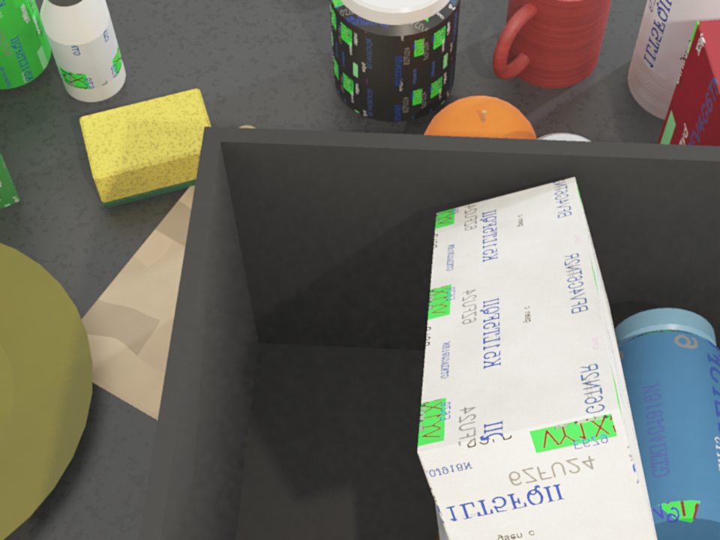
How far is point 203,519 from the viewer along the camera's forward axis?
1.971ft

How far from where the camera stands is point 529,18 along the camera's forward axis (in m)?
0.83

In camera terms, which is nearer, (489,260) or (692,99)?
(489,260)

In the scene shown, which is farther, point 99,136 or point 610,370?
point 99,136

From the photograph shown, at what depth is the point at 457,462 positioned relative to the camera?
1.385 ft

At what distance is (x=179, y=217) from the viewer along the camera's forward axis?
842 mm

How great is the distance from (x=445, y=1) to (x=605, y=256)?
225 mm

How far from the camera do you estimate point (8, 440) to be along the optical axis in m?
0.75

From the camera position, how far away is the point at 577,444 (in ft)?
1.36

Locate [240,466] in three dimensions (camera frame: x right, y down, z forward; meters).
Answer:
(-0.072, 0.118, 0.726)

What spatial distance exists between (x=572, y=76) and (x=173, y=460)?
492 millimetres

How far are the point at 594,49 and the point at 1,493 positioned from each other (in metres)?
0.51

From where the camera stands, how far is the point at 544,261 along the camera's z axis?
52.3cm

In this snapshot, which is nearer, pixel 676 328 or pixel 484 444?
pixel 484 444

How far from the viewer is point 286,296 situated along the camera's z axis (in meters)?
0.73

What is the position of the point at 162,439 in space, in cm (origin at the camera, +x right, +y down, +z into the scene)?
(-8.5, 7.3, 51.9)

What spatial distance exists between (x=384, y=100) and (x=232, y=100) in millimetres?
119
